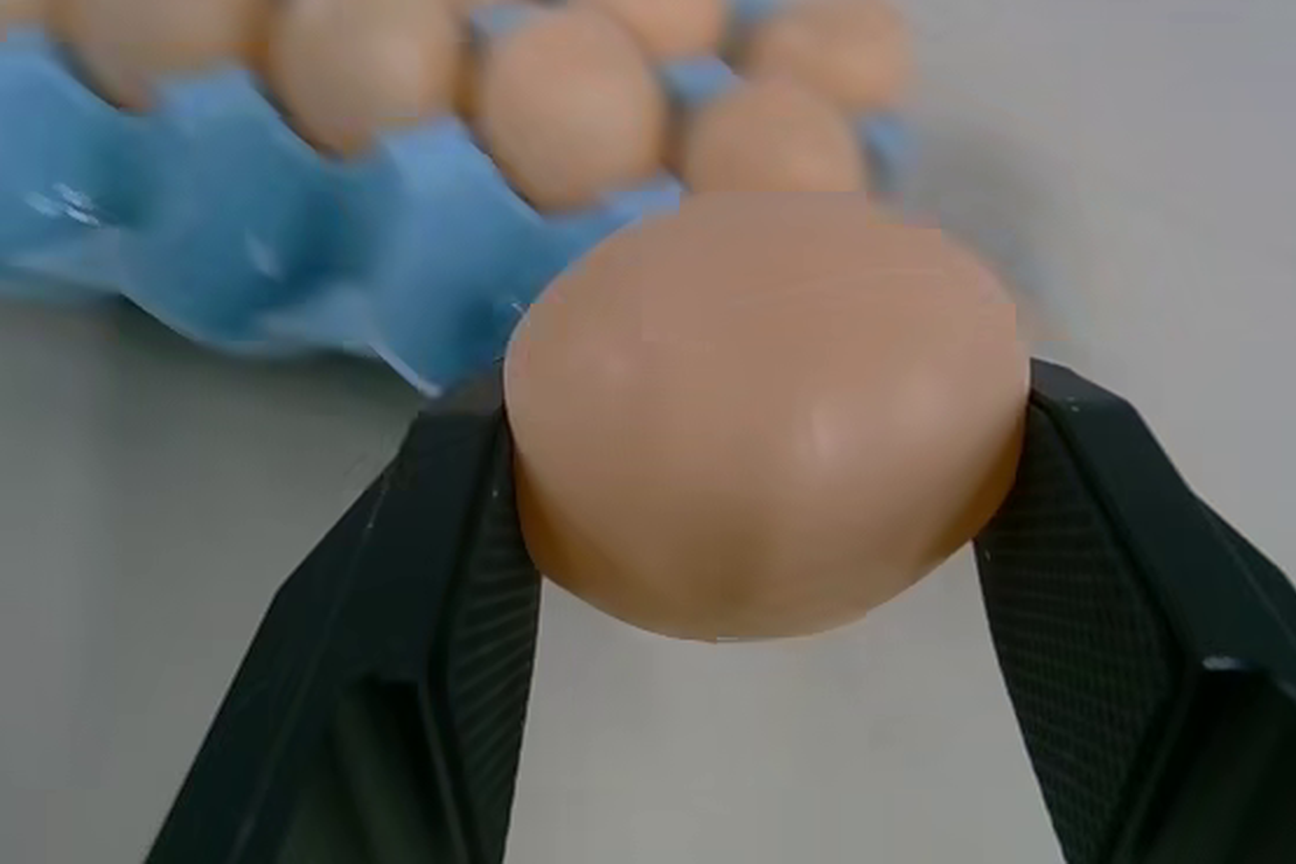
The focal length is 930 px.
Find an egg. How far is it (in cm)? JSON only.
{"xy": [767, 395], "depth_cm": 7.3}
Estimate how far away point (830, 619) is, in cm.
8.0
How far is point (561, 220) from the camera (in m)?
0.190
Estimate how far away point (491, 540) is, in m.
0.070
